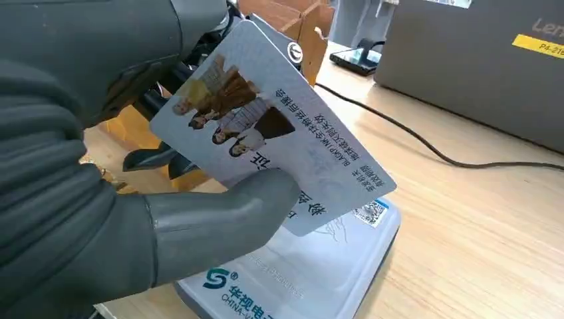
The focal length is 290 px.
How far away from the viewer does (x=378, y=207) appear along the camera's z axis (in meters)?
0.21

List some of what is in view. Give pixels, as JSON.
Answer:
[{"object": "white printed plastic card", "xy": [266, 126]}, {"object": "flat pale-grey card sensor", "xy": [312, 278]}]
